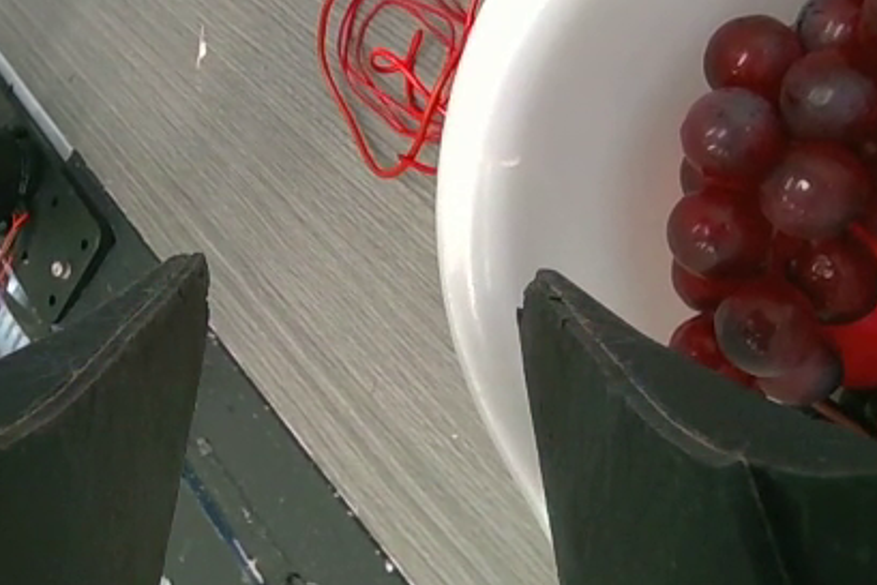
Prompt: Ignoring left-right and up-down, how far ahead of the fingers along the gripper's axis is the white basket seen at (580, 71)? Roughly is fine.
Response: 2 inches.

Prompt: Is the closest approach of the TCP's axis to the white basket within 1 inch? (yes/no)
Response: No.

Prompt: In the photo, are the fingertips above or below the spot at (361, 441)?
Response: Above.

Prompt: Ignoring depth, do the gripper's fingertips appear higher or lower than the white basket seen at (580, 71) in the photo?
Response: Lower.

